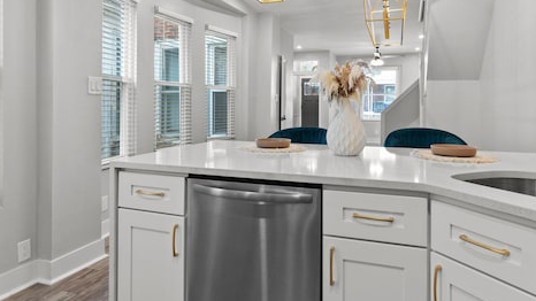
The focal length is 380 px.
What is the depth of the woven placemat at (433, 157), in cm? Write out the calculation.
Edges: (412, 154), (496, 160)
Actual size ≈ 38.6 cm
Apparent size = √((496 - 412)² + (160 - 154)²) = 84 px
Distance from the camera = focal length × actual size / apparent size = 380 × 38.6 / 84 = 174.6 cm
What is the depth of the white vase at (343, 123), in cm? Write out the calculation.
Edges: (346, 98), (346, 156)
Actual size ≈ 29.1 cm
Apparent size = 156 - 98 = 58 px
Distance from the camera = focal length × actual size / apparent size = 380 × 29.1 / 58 = 190.7 cm
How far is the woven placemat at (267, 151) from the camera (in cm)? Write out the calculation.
Edges: (239, 149), (304, 147)
Actual size ≈ 36.4 cm
Apparent size = √((304 - 239)² + (149 - 147)²) = 65 px
Distance from the camera = focal length × actual size / apparent size = 380 × 36.4 / 65 = 212.8 cm
